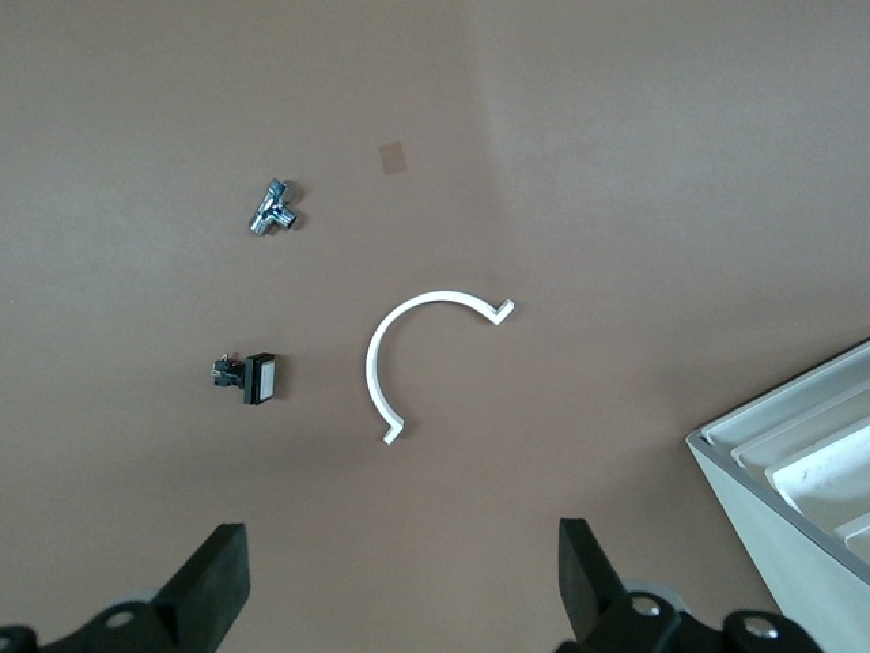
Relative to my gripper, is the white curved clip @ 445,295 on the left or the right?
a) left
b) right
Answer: b
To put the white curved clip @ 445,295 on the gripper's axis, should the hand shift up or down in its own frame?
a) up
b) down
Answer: a
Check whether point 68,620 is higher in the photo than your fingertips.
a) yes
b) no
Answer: b
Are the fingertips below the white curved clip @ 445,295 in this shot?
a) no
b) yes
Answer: b
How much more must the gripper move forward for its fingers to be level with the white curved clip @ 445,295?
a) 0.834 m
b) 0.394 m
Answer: b
